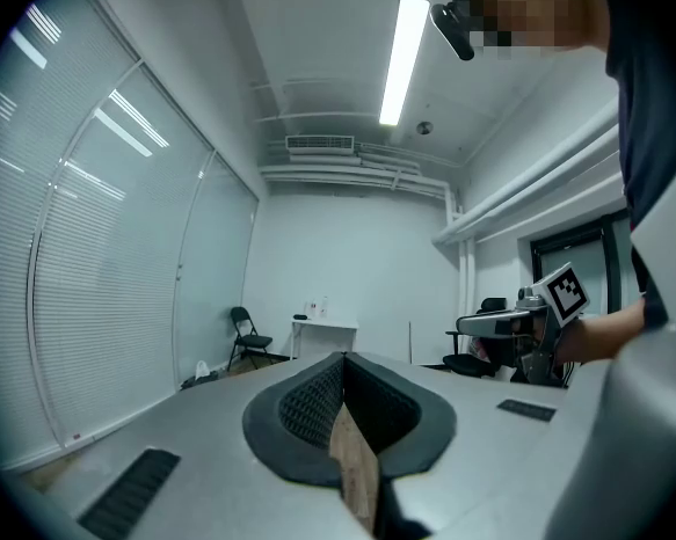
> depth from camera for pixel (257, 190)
Its depth is about 248.6cm.
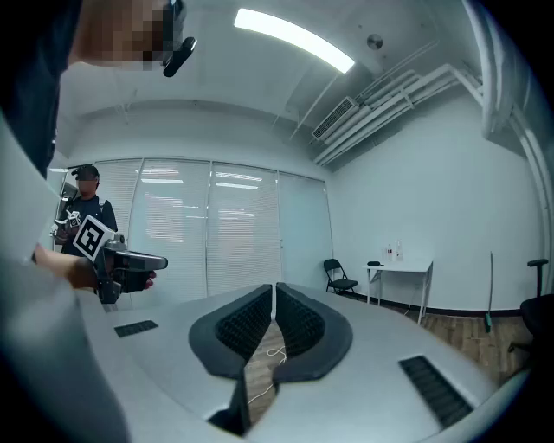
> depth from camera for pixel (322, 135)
Its depth is about 205.3cm.
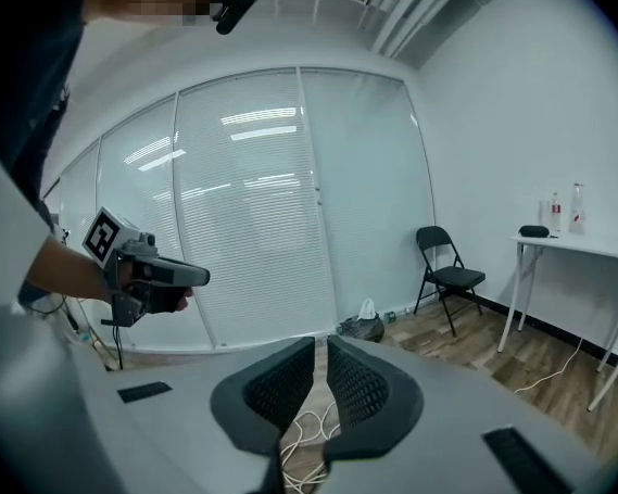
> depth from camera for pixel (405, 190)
Its depth is about 131.1cm.
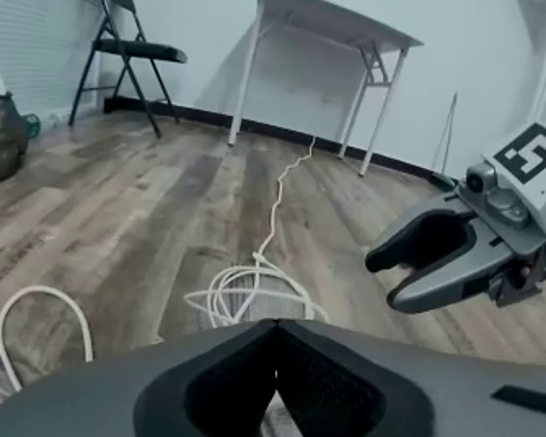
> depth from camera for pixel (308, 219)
Its depth is about 69.5cm.
